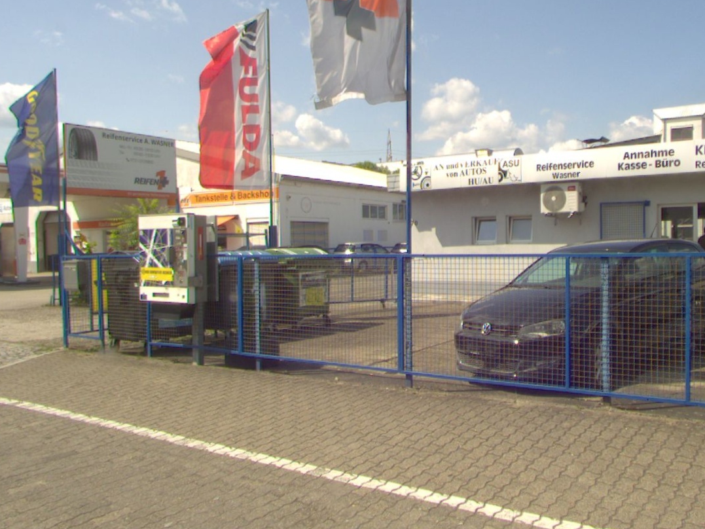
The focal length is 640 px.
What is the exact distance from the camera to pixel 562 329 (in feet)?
19.8

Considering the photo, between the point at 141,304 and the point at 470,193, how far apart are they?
31.0 feet

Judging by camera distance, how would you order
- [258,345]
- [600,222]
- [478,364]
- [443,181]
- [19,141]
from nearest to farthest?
[478,364] → [258,345] → [600,222] → [443,181] → [19,141]

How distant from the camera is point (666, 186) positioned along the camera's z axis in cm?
1319

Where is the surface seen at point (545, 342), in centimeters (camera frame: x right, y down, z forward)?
(167, 65, 539)

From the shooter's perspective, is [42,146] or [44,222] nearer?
[42,146]

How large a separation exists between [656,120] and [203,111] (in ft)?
239

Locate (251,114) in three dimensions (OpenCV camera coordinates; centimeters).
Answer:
(-199, -290, 1322)

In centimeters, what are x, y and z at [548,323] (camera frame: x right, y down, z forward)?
(184, 54, 585)

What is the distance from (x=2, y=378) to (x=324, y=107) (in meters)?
4.90

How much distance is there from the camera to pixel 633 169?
508 inches

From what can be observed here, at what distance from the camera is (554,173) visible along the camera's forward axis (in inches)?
554

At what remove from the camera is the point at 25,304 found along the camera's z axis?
18553 millimetres

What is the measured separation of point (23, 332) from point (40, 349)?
2487 mm

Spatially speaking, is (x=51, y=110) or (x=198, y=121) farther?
(x=51, y=110)

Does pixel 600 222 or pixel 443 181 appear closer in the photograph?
pixel 600 222

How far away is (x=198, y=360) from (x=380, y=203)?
29.0 m

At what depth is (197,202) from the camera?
3421cm

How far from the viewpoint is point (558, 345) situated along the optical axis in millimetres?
5420

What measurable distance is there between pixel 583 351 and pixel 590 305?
3.04 ft

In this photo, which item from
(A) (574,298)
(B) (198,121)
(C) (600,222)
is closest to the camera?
(A) (574,298)

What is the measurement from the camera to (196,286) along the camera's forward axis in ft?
25.8

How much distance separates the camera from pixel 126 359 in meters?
8.68
